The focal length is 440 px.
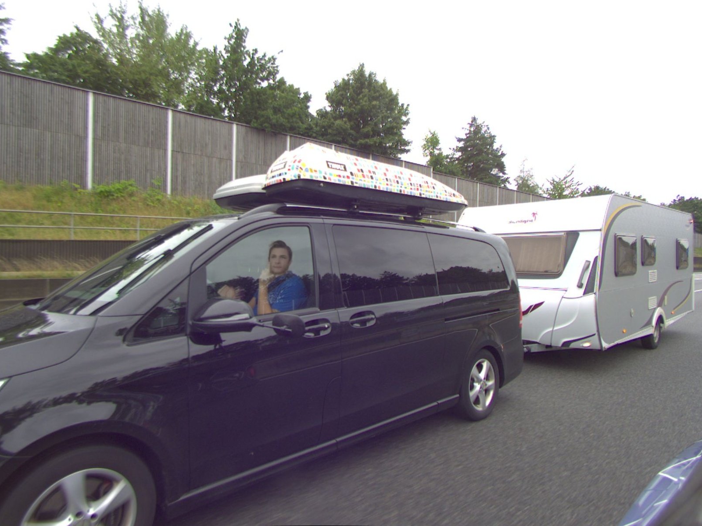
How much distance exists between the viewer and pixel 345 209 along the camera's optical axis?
3.41 m

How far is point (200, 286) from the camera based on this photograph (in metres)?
2.96

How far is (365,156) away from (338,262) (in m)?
1.00

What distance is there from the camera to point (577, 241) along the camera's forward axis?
6.37 metres

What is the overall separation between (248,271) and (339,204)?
117cm

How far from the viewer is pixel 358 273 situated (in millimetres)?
3422

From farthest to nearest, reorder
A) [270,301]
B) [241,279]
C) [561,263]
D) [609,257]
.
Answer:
1. [561,263]
2. [609,257]
3. [270,301]
4. [241,279]

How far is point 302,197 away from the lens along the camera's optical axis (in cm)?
388

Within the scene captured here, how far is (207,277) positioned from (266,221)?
1.41 metres

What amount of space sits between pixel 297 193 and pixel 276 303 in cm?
100

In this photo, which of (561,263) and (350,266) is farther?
(561,263)

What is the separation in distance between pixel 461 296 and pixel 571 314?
313cm

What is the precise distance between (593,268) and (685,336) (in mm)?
4607

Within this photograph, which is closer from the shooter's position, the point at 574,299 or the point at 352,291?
the point at 352,291

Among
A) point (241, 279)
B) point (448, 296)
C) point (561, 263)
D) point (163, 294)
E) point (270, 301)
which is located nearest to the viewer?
point (241, 279)

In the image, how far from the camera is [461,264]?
4.02 m

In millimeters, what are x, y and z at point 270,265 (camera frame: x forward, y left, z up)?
(2892, 541, -15)

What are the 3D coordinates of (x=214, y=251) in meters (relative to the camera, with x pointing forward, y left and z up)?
(3.91, 1.26, 0.10)

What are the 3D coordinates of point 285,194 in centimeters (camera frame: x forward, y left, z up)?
(411, 63, 63)

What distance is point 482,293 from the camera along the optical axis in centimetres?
434

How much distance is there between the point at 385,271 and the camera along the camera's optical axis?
3.32 meters

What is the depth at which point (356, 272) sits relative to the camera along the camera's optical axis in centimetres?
344

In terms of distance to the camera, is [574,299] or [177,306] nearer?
[177,306]
